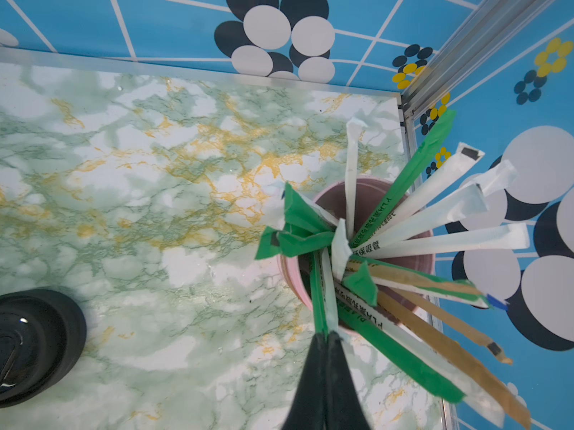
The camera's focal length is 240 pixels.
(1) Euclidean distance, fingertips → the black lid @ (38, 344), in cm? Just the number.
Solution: 24.6
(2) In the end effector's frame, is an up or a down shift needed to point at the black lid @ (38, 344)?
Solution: down
